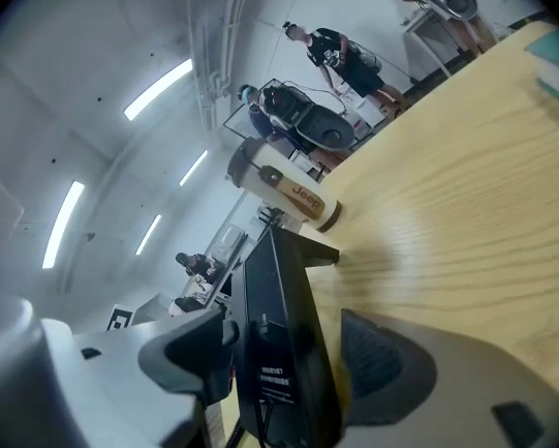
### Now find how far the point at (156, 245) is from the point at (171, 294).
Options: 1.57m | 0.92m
1.57m

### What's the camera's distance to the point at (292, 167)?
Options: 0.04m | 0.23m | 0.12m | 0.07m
0.23m

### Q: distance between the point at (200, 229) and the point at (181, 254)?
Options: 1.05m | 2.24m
2.24m

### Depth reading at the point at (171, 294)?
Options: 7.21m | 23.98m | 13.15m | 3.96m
3.96m

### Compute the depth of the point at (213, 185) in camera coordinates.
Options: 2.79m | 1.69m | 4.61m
4.61m

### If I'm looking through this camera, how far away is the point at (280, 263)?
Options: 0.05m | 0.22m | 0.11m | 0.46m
0.11m

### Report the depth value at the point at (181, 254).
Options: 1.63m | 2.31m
2.31m

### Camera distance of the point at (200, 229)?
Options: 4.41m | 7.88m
4.41m

